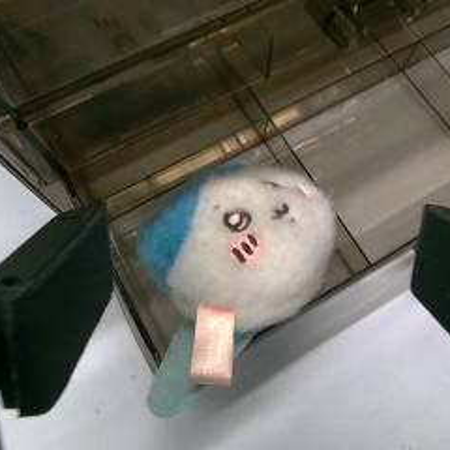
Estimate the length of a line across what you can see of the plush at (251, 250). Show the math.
Actual size ≈ 5.6 cm
Endpoints: (160, 286), (335, 218)
Size in the image = √((335 − 160)² + (286 − 218)²) = 188 px
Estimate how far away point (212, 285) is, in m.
0.107
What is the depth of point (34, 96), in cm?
9.2
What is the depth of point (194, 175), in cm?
16.1
